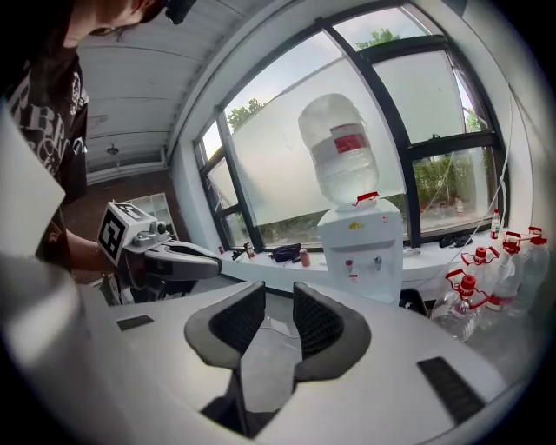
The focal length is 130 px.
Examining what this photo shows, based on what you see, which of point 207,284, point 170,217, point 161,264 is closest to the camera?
point 161,264

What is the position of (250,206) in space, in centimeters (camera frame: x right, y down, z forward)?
(-38.1, -18.0, 172.0)

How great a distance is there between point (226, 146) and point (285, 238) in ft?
4.765

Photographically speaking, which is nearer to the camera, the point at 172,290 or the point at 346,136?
the point at 172,290

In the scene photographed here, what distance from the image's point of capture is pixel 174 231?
237.6cm

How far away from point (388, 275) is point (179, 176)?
3.220m

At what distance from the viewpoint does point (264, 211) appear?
161.2cm

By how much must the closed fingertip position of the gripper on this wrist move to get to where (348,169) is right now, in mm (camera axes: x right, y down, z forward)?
(264, -241, 329)

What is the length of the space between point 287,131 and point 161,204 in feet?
9.357

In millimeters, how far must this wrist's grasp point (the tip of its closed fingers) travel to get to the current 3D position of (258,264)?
1381

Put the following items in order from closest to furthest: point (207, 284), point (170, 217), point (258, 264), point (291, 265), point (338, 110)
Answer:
point (338, 110)
point (291, 265)
point (258, 264)
point (207, 284)
point (170, 217)

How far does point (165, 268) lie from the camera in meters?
0.137

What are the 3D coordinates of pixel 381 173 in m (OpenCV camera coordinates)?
(0.757, -0.344, 0.797)

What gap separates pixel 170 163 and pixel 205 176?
1.287 metres

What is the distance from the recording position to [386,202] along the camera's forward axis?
1.573ft

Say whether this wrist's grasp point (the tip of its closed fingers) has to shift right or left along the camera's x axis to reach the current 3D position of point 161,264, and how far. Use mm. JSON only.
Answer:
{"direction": "left", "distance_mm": 151}

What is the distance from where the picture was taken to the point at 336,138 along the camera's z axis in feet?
1.351

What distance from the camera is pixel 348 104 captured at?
37.7 centimetres

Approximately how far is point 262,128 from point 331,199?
48.30 inches

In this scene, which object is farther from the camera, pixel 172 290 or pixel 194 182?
pixel 194 182

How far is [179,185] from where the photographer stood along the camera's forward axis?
2.311 m

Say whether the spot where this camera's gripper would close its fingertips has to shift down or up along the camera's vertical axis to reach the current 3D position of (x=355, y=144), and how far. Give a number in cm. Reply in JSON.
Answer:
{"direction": "up", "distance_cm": 32.5}

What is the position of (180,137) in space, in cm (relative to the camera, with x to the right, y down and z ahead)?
(-180.0, -149.5, 182.3)

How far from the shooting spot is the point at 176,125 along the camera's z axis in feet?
5.200

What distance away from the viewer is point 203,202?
7.158 feet

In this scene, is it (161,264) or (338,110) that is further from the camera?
(338,110)

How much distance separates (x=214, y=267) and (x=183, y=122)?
2681 mm
